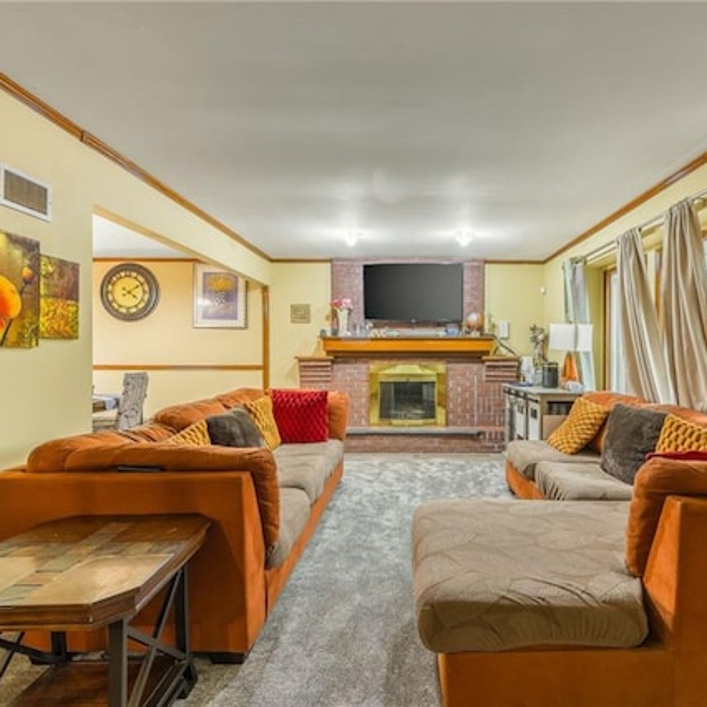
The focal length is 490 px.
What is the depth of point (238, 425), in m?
2.922
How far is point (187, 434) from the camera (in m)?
2.646
